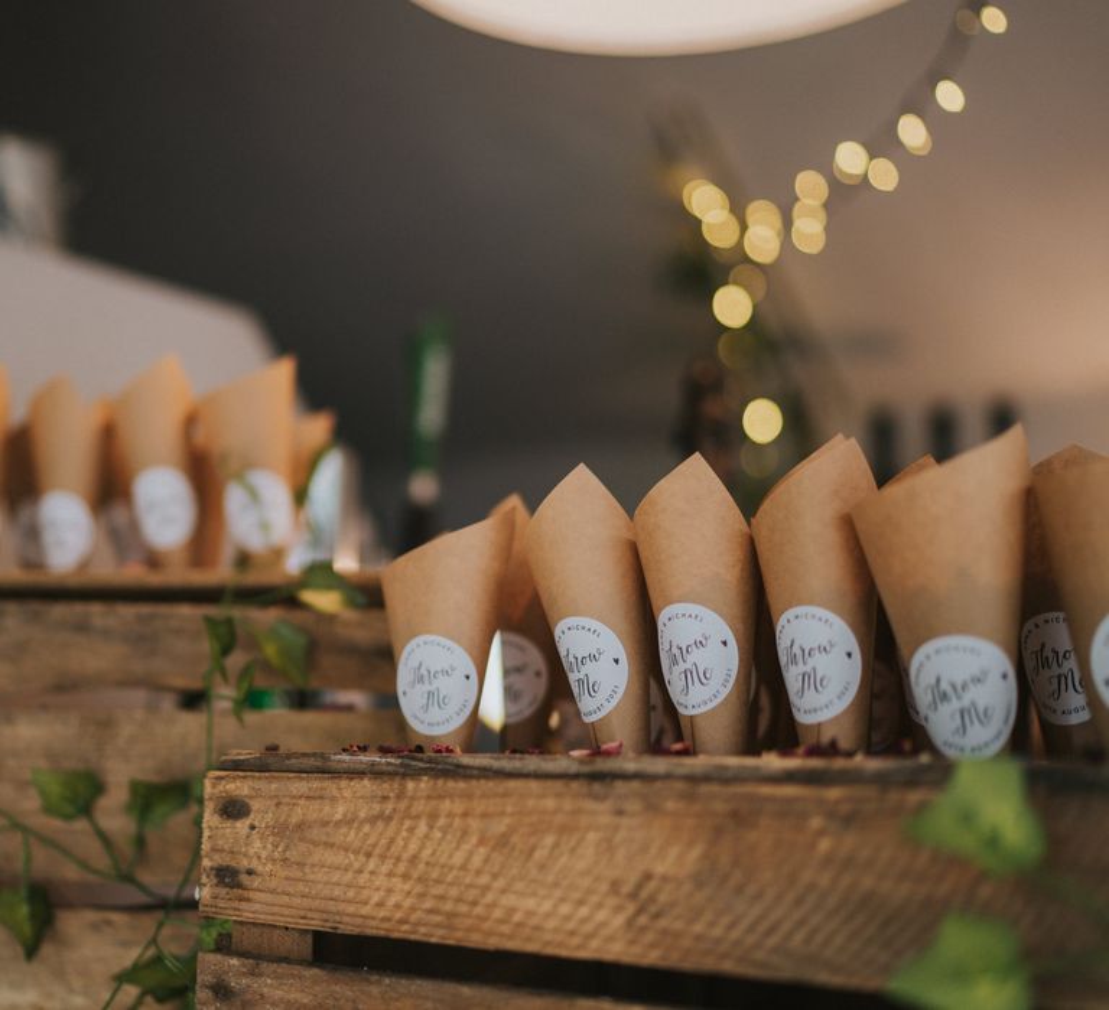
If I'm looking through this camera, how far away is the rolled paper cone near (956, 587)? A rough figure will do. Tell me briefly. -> I'd say 0.65 m.
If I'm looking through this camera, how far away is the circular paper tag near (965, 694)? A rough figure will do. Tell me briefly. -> I'd say 0.65 m.
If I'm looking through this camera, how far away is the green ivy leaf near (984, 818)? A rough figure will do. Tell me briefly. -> I'd say 0.55 m.
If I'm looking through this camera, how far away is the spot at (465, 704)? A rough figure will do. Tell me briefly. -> I'd say 0.79 m.
